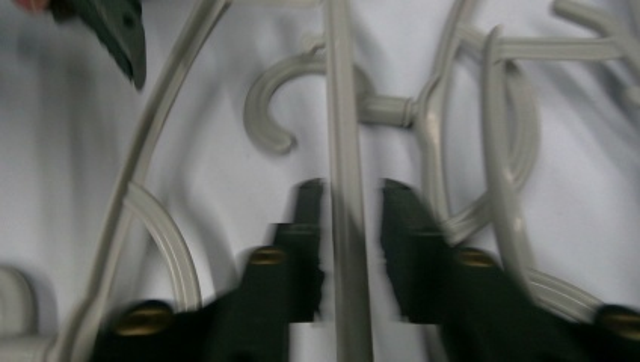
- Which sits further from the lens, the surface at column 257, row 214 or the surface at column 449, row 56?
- the surface at column 449, row 56
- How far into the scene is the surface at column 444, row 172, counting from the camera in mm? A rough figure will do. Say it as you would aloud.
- one hundred fifty-three millimetres
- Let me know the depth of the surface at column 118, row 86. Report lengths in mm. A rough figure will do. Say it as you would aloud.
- one hundred eighty-four millimetres
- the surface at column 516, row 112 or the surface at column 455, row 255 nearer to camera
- the surface at column 455, row 255
